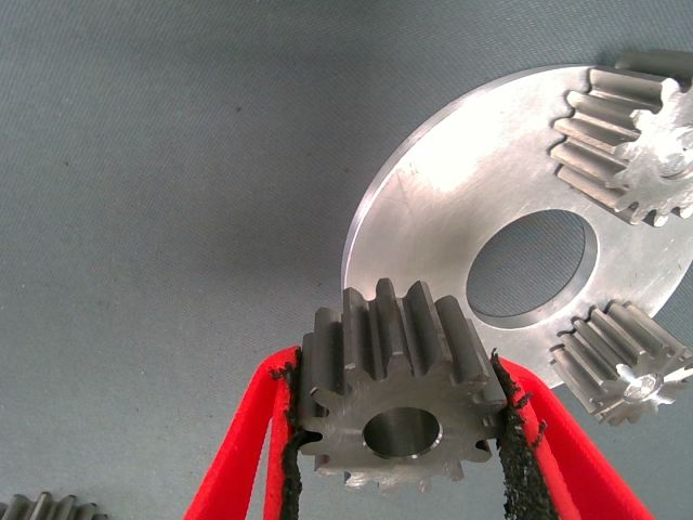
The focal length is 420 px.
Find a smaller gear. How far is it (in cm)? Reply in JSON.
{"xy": [619, 362], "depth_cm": 15.2}
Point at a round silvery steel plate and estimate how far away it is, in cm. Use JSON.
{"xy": [474, 170], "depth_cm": 13.1}
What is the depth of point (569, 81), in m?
0.122
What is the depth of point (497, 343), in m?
0.173
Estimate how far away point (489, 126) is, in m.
0.125
